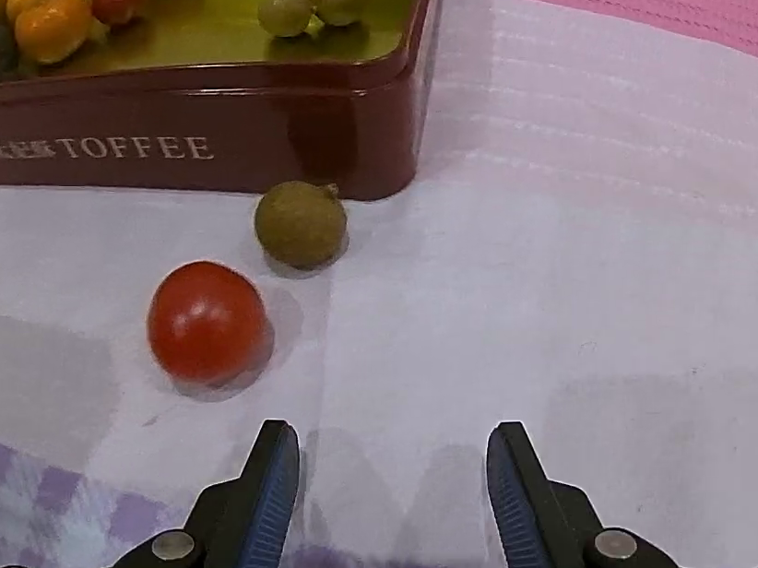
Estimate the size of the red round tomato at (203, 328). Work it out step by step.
Actual size ≈ 3.1 cm
Opposite edges: (178, 379), (233, 270)
Size in pixels = √((233 − 178)² + (379 − 270)²) = 122 px
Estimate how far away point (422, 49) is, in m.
0.162
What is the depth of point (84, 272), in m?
0.168
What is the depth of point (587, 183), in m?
0.182
